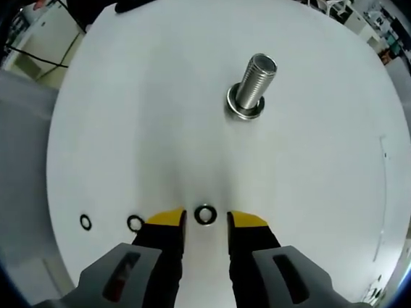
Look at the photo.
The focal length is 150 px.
the washer located at (205, 214) width estimate	0.02 m.
distance from camera to the washer located at (205, 214)	0.12 m.
